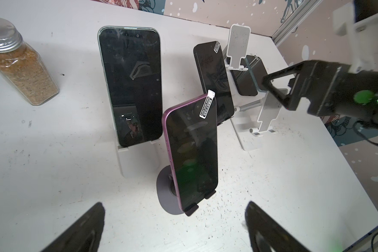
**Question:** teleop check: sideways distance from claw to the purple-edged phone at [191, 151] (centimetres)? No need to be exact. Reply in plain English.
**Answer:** The left/right displacement of the purple-edged phone at [191, 151] relative to the tool tip is 2 cm right.

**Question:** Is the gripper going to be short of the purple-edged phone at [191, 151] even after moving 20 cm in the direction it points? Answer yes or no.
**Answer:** No.

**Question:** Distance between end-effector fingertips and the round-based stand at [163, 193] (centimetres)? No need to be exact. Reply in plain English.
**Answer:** Measured at the fingertips, my distance to the round-based stand at [163, 193] is 18 cm.

